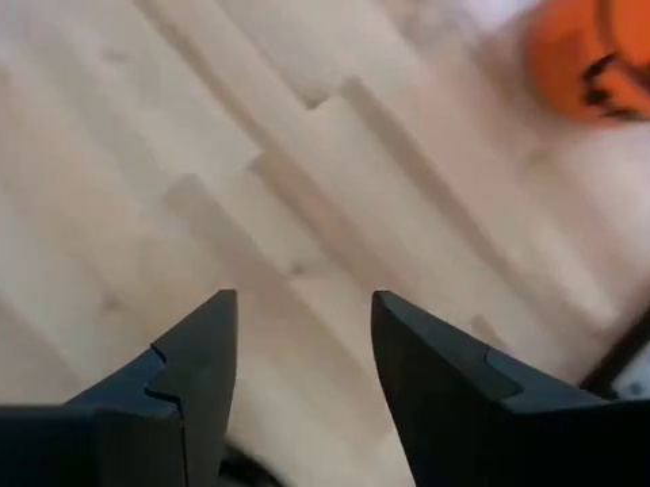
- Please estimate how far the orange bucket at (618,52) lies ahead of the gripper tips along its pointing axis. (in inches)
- Approx. 6.5 inches.
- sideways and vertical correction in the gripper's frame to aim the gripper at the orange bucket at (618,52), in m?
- Right: 0.177 metres / up: 0.069 metres.
